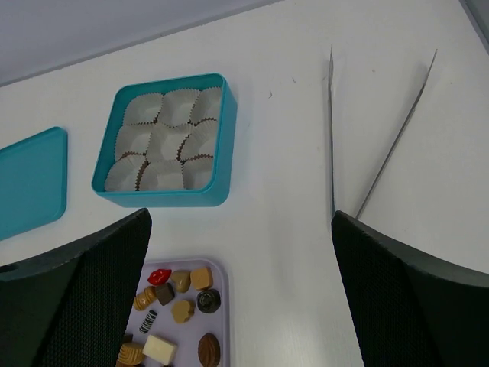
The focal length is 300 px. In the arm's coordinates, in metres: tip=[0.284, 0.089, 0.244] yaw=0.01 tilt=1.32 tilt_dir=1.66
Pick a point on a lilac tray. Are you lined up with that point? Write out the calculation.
Lilac tray: pixel (186, 336)
Going straight down, the gripper lands at: (300, 277)
Gap right in the picture ~ -0.138 m
Gap up in the picture ~ -0.064 m
Picture right, in the arm's axes = (cos(yaw), sin(yaw)) = (cos(0.01), sin(0.01)) = (1.000, 0.010)
Picture up, in the arm's axes = (-sin(yaw), cos(yaw)) = (-0.010, 1.000)
Move = gap right * picture right + gap up * picture up = -0.138 * (1.000, 0.010) + (-0.064) * (-0.010, 1.000) = (-0.137, -0.065) m
Target = tip + move = (0.284, 0.089) + (-0.137, -0.065) = (0.147, 0.024) m
Length of the move = sqrt((-0.137)**2 + (-0.065)**2) = 0.152 m
Lined up (within 0.02 m)? 0.152 >= 0.02, so no
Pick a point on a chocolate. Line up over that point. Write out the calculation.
Chocolate: pixel (208, 298)
Going straight down, the gripper lands at: (300, 277)
Gap right in the picture ~ -0.106 m
Gap up in the picture ~ -0.023 m
Picture right, in the arm's axes = (cos(yaw), sin(yaw)) = (cos(0.01), sin(0.01)) = (1.000, 0.010)
Picture up, in the arm's axes = (-sin(yaw), cos(yaw)) = (-0.010, 1.000)
Move = gap right * picture right + gap up * picture up = -0.106 * (1.000, 0.010) + (-0.023) * (-0.010, 1.000) = (-0.106, -0.024) m
Target = tip + move = (0.284, 0.089) + (-0.106, -0.024) = (0.178, 0.065) m
Length of the move = sqrt((-0.106)**2 + (-0.024)**2) = 0.109 m
Lined up before moving (within 0.02 m)? 0.109 >= 0.02, so no
